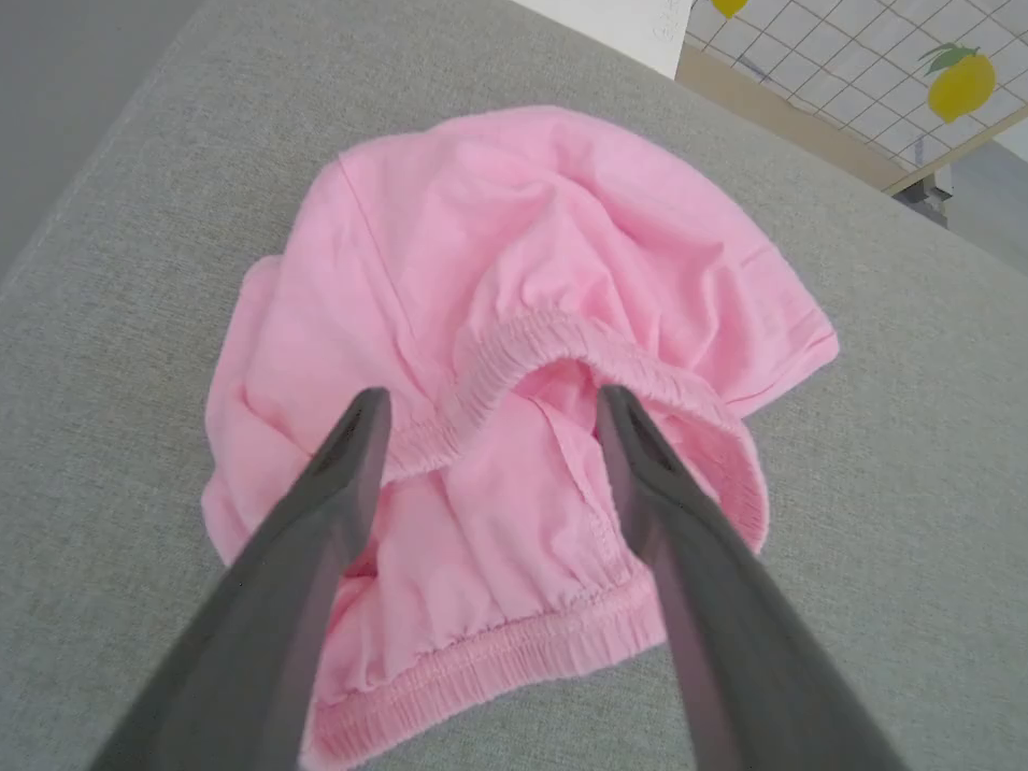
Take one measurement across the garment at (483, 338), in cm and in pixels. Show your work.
True size ≈ 17.7 cm
Edge pixels: (403, 136), (613, 662)
Size in pixels = sqrt((613 - 403)^2 + (662 - 136)^2) = 566 px
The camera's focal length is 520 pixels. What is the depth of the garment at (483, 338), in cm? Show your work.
Depth = focal length * true size / size in pixels = 520 * 17.7 / 566 = 16.3 cm
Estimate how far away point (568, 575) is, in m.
0.15
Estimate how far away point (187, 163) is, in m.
0.21
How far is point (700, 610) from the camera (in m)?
0.07
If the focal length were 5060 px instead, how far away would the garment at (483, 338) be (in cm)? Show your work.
Depth = focal length * true size / size in pixels = 5060 * 17.7 / 566 = 158.2 cm
